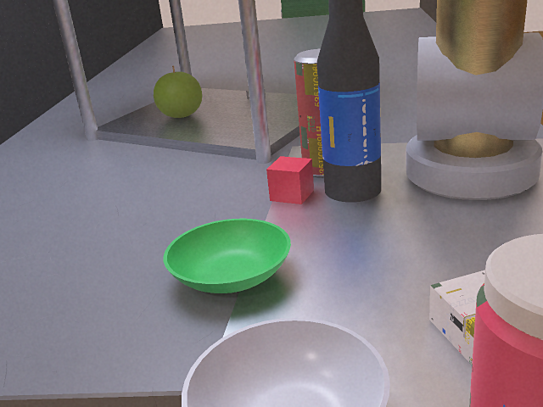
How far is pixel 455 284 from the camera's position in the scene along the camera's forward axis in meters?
0.403

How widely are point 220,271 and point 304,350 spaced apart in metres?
0.139

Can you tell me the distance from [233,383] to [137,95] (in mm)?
802

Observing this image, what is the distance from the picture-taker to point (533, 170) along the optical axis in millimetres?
577

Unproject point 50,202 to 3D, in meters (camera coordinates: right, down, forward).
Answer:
(-0.249, -0.001, 0.677)

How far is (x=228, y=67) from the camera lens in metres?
1.213

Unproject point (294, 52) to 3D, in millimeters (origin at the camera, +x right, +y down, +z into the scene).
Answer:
(51, -330, 1289)

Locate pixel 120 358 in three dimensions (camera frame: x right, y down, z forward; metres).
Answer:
(-0.106, 0.108, 0.418)

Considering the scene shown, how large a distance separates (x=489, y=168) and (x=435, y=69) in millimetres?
107

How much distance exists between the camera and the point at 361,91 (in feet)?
1.811

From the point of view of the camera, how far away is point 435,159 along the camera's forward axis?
1.938ft

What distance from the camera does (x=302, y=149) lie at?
26.12 inches

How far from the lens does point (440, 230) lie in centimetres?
53.3

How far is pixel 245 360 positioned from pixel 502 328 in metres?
0.181

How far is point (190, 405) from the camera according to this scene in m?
0.330

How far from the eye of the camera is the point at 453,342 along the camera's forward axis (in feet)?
1.284

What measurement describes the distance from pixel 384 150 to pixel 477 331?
47.5cm
